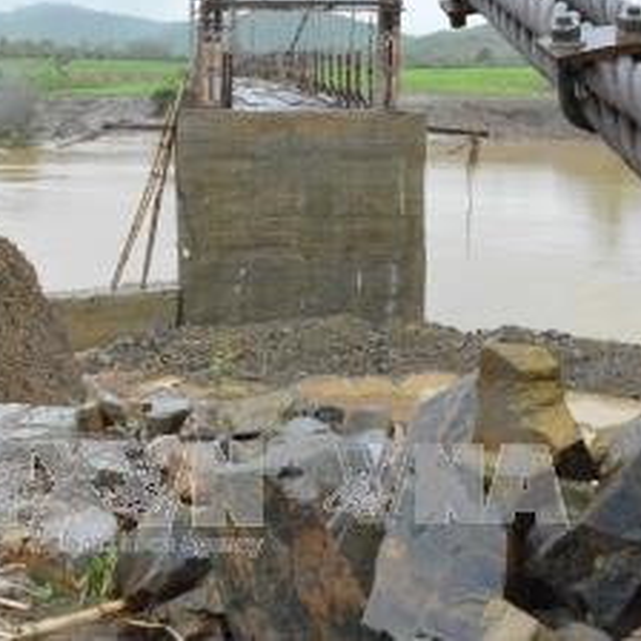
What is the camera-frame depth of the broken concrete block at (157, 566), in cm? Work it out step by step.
Opposite edges: (116, 568), (212, 567)
Actual size across the view ≈ 15.6 cm
Apparent size = √((212 - 116)² + (568 - 567)²) = 96 px
Focal length ≈ 1240 px
Depth = focal length × actual size / apparent size = 1240 × 15.6 / 96 = 201.5 cm
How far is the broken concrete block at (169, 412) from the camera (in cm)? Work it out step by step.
Opposite edges: (144, 412), (191, 412)
Actual size across the view ≈ 10.9 cm
Apparent size = 191 - 144 = 47 px
Depth = focal length × actual size / apparent size = 1240 × 10.9 / 47 = 287.6 cm
